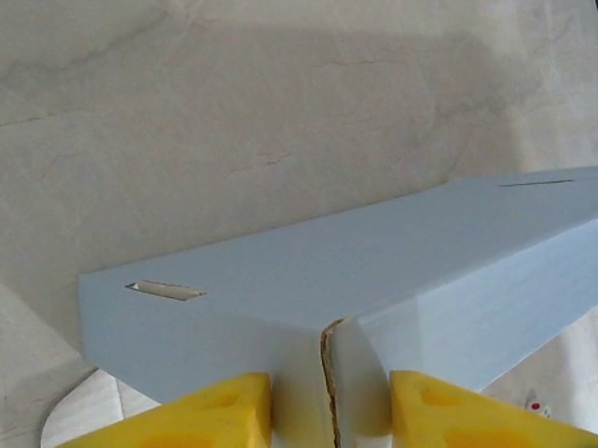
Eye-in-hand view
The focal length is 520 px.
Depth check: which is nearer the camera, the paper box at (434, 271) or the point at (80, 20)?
paper box at (434, 271)
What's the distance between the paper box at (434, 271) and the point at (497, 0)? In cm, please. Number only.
33.0
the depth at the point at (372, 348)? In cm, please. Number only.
9.1
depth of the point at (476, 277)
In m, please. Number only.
0.113
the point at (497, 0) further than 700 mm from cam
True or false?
False.
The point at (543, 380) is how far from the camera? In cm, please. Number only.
40.3
